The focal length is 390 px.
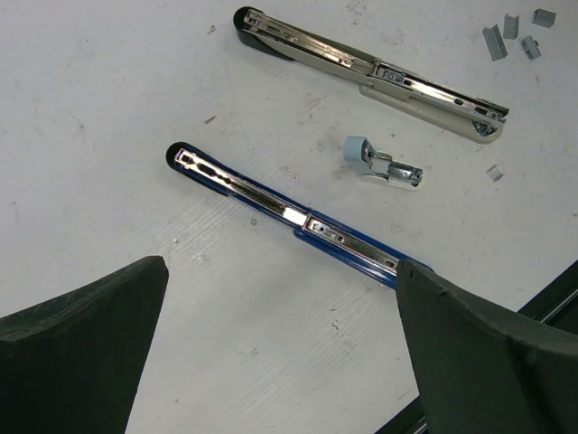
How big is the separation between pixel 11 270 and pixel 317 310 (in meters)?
0.297

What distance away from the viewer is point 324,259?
38.9 centimetres

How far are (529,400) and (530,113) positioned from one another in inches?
16.97

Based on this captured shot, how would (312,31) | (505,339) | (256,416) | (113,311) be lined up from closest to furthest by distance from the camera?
(505,339) → (113,311) → (256,416) → (312,31)

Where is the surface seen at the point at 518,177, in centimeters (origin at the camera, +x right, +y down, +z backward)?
(24.1, -4.1, -40.5)

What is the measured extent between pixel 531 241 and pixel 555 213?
0.041 meters

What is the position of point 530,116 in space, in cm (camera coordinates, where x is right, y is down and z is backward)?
(25.6, -10.7, -41.0)

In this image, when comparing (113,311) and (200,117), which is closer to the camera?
(113,311)

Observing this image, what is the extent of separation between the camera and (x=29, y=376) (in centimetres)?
7.3

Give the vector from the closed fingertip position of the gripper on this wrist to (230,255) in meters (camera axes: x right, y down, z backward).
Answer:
(-0.054, 0.019, -0.235)

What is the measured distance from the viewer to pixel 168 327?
37.7 centimetres

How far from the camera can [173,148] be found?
36.3 centimetres

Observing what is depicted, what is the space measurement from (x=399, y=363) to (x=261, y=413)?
145 mm

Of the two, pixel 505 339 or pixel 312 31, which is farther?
pixel 312 31

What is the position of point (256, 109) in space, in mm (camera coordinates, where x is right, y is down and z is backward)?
(-33, -107, -394)

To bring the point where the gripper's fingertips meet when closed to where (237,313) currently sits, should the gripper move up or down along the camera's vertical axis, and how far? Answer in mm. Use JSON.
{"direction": "down", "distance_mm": 75}

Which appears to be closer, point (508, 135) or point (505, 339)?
point (505, 339)

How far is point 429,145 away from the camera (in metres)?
0.402

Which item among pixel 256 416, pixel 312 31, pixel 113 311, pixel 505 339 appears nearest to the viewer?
pixel 505 339

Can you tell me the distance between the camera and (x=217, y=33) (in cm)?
39.6

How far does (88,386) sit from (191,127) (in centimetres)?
32.6

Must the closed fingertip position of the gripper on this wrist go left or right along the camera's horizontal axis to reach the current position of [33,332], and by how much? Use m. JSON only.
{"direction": "left", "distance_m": 0.047}

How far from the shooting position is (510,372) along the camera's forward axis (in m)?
0.070

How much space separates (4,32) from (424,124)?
16.90 inches

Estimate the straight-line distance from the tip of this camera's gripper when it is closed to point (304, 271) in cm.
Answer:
24.1

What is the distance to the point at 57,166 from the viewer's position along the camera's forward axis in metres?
0.379

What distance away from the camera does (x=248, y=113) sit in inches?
15.47
